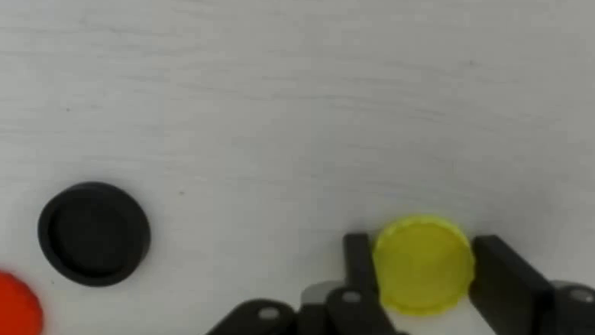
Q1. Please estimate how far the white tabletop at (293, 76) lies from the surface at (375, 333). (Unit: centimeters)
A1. 8.1

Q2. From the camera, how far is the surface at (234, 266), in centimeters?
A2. 17.6

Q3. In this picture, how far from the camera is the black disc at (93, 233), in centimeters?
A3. 17.2

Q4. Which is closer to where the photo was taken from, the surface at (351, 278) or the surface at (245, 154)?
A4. surface at (351, 278)

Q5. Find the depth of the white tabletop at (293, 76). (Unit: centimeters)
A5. 15.9

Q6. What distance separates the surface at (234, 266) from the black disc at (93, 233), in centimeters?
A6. 4.3

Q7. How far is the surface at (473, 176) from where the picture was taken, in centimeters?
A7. 16.1

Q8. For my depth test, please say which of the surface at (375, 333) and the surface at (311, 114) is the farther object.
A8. surface at (311, 114)

